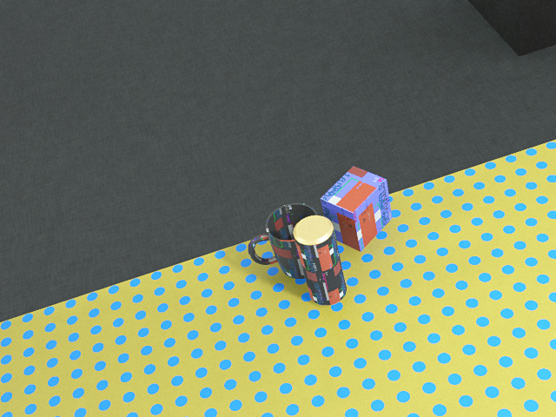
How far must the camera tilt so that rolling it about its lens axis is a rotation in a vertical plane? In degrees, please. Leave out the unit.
43
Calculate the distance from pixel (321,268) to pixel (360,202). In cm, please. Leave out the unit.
12.9
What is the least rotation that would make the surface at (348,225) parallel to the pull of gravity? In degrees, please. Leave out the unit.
0
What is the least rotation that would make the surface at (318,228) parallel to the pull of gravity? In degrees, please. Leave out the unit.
90
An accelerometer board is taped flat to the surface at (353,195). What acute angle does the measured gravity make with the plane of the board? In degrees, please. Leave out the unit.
90
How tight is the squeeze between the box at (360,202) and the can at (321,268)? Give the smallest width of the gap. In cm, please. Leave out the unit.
6.0
